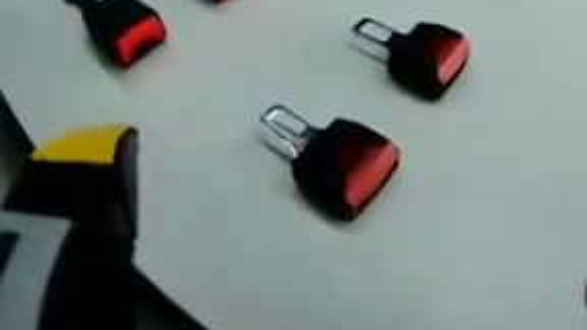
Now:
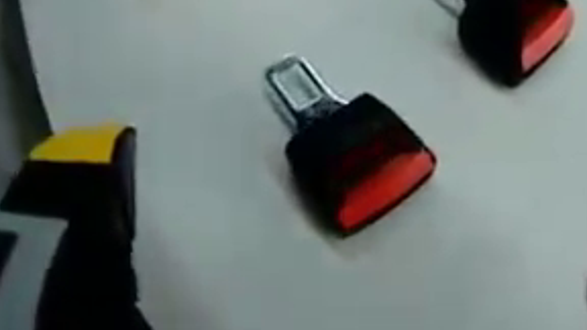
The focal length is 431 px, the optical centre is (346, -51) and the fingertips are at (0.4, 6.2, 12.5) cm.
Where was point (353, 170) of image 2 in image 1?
[347, 166]
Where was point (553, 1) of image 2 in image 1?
[452, 36]
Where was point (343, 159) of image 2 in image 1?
[338, 159]
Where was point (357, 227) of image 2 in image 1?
[358, 208]
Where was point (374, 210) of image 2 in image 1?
[367, 193]
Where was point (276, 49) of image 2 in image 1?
[258, 106]
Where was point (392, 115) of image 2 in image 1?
[362, 126]
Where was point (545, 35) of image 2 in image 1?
[450, 60]
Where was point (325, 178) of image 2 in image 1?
[325, 178]
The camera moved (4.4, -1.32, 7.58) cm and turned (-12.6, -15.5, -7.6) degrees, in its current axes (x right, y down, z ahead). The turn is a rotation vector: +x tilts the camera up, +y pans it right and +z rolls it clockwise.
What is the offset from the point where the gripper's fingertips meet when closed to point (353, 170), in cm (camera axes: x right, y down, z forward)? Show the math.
Same point in image 1: (347, 166)
Lens distortion: noticeable, but triangulation still works here
Corrected for the turn = (347, 166) rotated by (12.6, 15.5, 7.6) degrees = (440, 67)
Disparity in y = 67 - 170 = -103 px
Pixels from centre = 67 - (-51) = 118 px
Depth = (focal length · move down - pixels from centre · move ahead) / disparity = (431 · (-1.32) - 118 · 7.58) / (-103) = (-568.92 - 894.44) / (-103) = -1463.36 / (-103) = 14.2 cm
Right of the camera ≈ 0.3 cm
Down from the camera ≈ 8.1 cm
Offset = (right, down, depth) - fingertips = (0.3, 8.1, 14.2) - (0.4, 6.2, 12.5) = (-0.1, 1.9, 1.7) cm
Between the fingers? no
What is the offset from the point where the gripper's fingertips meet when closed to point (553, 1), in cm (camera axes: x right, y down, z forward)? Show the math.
Same point in image 1: (452, 36)
Lens distortion: noticeable, but triangulation still works here
Corrected for the turn = (452, 36) rotated by (12.6, 15.5, 7.6) degrees = (576, -34)
Disparity in y = -34 - 1 = -35 px
Pixels from centre = -34 - (-51) = 17 px
Depth = (focal length · move down - pixels from centre · move ahead) / disparity = (431 · (-1.32) - 17 · 7.58) / (-35) = (-568.92 - 128.86) / (-35) = -697.78 / (-35) = 19.9 cm
Right of the camera ≈ 10.4 cm
Down from the camera ≈ 2.6 cm
Offset = (right, down, depth) - fingertips = (10.4, 2.6, 19.9) - (0.4, 6.2, 12.5) = (10.0, -3.6, 7.4) cm
Between the fingers? no
